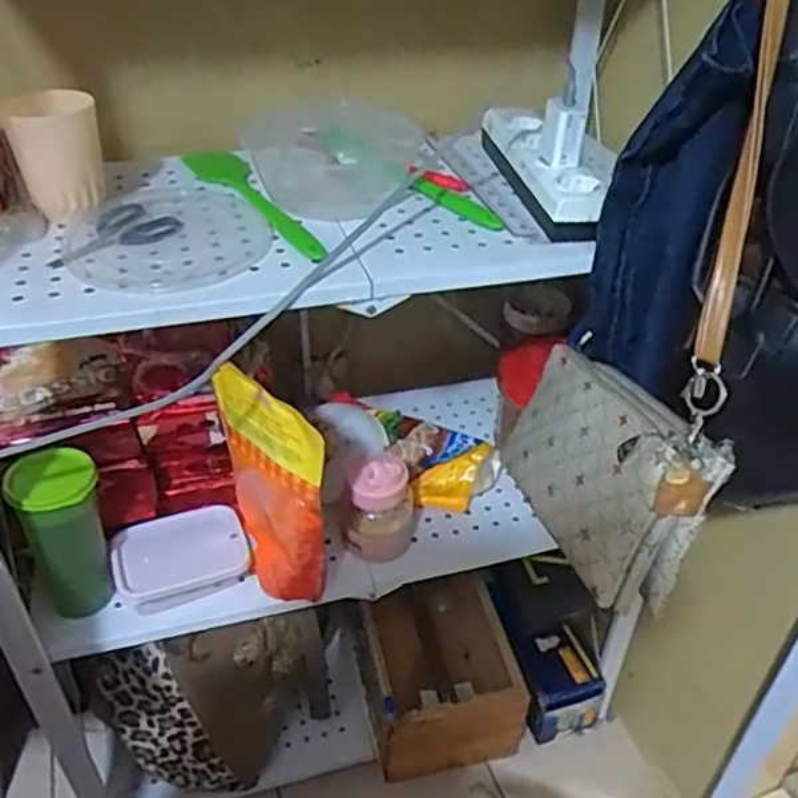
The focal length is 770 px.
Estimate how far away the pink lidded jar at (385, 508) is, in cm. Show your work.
Edges: (387, 453), (377, 562)
Real size ≈ 11.9 cm
Size in the image = √((387 − 377)² + (562 − 453)²) = 109 px
Distance from the camera = focal length × real size / size in the image = 770 × 11.9 / 109 = 84.1 cm
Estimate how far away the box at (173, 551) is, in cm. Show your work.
Edges: (112, 573), (248, 539)
Real size ≈ 14.7 cm
Size in the image = √((248 − 112)² + (573 − 539)²) = 140 px
Distance from the camera = focal length × real size / size in the image = 770 × 14.7 / 140 = 80.8 cm
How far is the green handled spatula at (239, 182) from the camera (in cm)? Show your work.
Edges: (188, 153), (327, 254)
Real size ≈ 16.0 cm
Size in the image = √((327 − 188)² + (254 − 153)²) = 172 px
Distance from the camera = focal length × real size / size in the image = 770 × 16.0 / 172 = 71.6 cm
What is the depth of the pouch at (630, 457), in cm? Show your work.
Edges: (499, 387), (703, 520)
Real size ≈ 20.0 cm
Size in the image = √((703 − 499)² + (520 − 387)²) = 244 px
Distance from the camera = focal length × real size / size in the image = 770 × 20.0 / 244 = 63.1 cm
